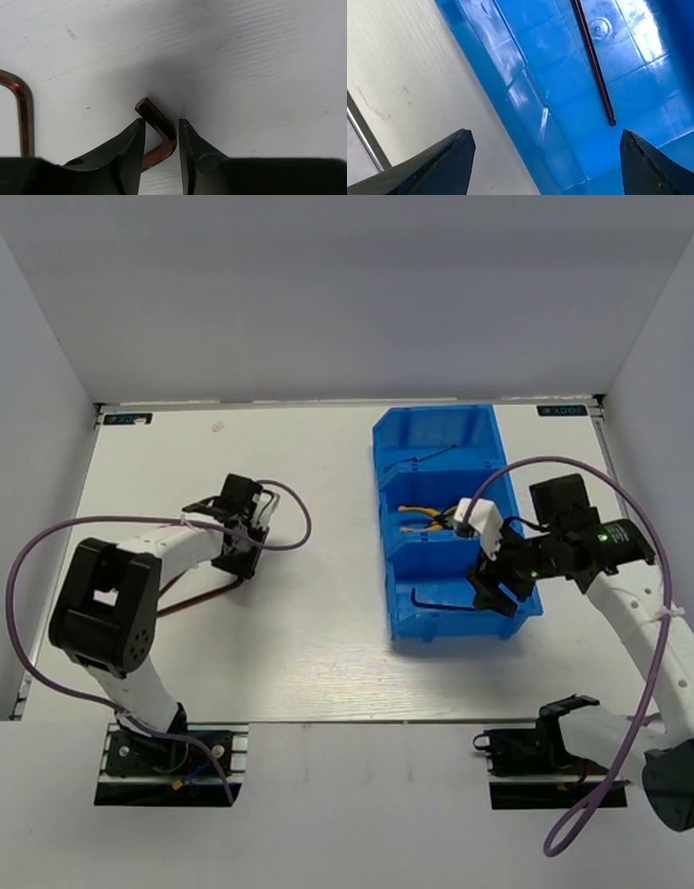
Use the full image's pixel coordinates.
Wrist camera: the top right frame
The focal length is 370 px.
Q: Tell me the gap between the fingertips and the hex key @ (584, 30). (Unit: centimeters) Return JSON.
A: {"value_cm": 15.8}
